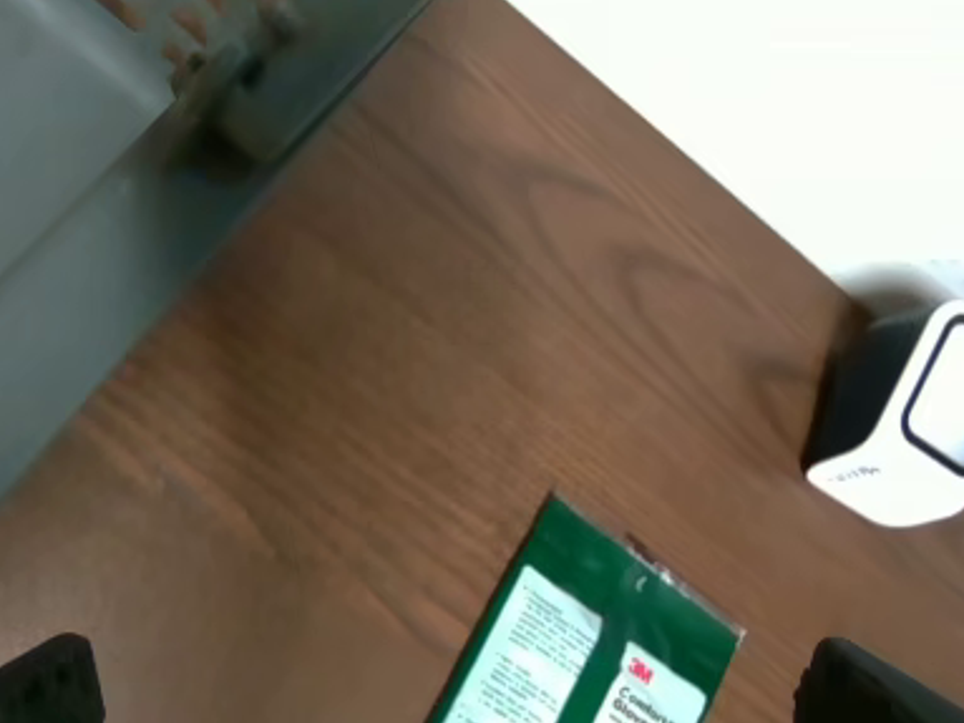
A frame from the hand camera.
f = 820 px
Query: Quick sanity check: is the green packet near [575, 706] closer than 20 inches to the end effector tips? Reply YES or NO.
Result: YES
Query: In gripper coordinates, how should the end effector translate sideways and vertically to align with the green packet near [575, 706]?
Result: right 2.4 inches; down 9.7 inches
